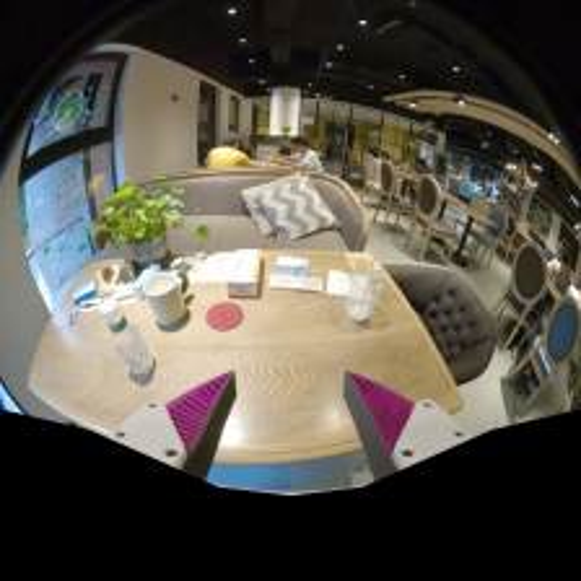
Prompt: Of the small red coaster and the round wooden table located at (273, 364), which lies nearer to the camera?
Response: the round wooden table

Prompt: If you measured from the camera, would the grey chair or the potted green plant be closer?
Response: the potted green plant

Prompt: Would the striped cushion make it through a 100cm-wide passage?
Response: yes

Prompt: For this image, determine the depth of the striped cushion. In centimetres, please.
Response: 129.0cm

